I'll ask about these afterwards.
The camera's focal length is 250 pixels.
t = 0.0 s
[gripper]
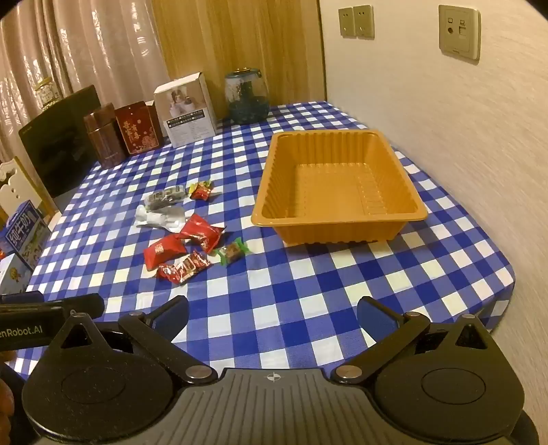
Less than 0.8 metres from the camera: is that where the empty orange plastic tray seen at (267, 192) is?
Yes

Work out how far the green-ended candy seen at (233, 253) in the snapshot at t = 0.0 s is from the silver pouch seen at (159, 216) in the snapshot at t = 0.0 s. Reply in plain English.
Looks like 0.174 metres.

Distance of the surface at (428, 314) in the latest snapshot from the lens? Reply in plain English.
Around 0.242 metres.

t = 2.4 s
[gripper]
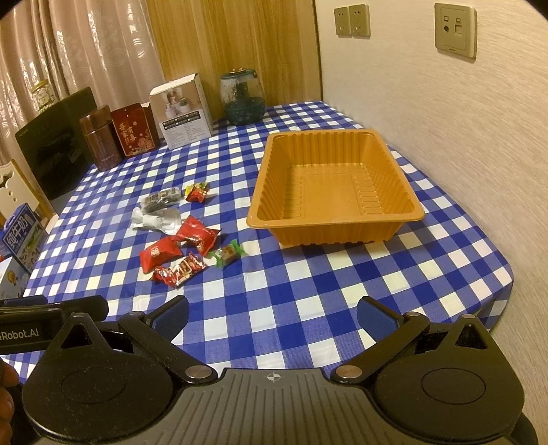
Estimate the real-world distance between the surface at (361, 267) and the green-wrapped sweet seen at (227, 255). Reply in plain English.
Around 0.174 metres, point to point.

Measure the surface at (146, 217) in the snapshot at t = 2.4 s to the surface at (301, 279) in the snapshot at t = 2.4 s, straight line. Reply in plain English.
Around 0.298 metres, point to point.

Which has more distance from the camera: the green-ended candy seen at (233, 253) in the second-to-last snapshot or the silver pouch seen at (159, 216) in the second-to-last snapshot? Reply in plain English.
My answer is the silver pouch.

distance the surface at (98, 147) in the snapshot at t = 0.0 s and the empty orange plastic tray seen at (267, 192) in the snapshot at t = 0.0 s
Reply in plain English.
0.636 metres

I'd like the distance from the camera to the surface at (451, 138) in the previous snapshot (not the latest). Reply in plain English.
About 0.333 metres from the camera.

